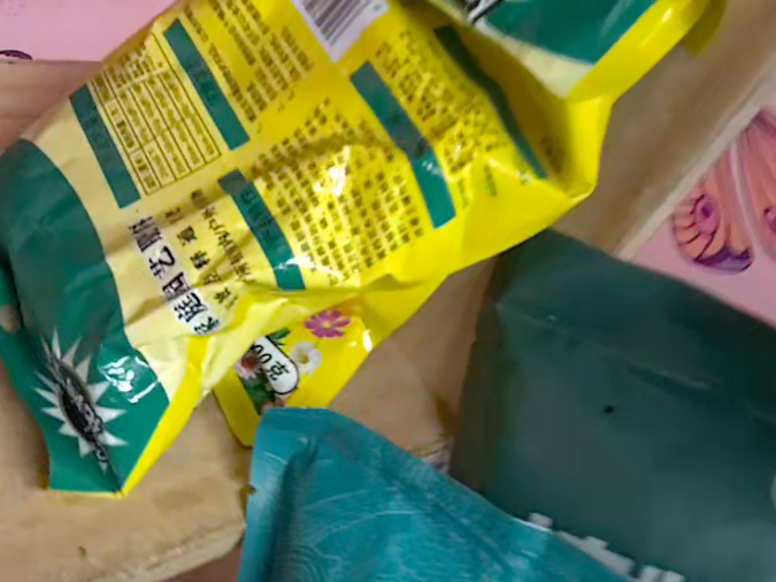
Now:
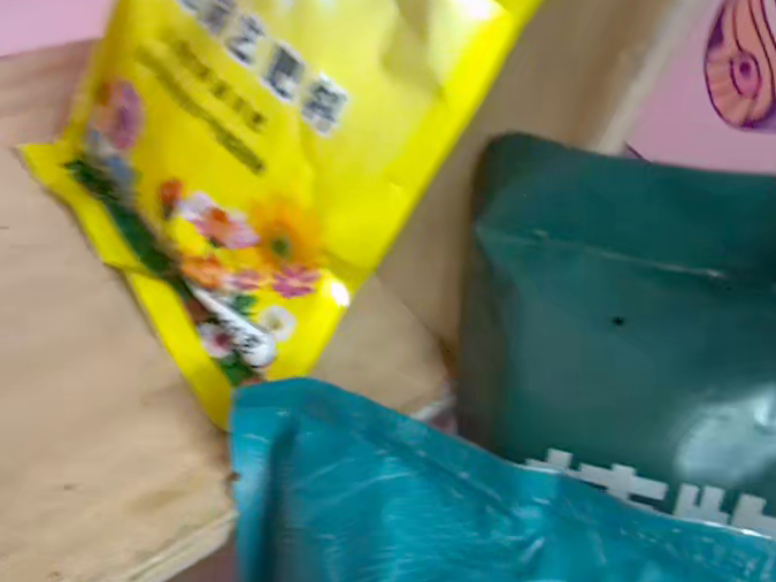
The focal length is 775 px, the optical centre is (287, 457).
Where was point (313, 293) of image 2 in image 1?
[341, 336]
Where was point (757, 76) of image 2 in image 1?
[714, 221]
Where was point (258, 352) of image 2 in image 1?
[283, 380]
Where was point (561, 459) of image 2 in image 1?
[543, 523]
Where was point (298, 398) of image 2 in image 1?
[319, 427]
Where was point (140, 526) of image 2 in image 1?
[161, 520]
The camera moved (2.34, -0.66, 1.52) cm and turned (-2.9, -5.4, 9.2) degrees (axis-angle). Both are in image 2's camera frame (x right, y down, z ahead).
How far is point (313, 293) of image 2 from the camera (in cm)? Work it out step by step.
Match in image 1: (341, 336)
Lens distortion: small, but non-square pixels can throw off triangulation
Estimated depth ≈ 19.7 cm
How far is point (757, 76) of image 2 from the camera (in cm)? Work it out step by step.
Match in image 1: (714, 221)
Lens distortion: small, but non-square pixels can throw off triangulation
Estimated depth ≈ 50.2 cm
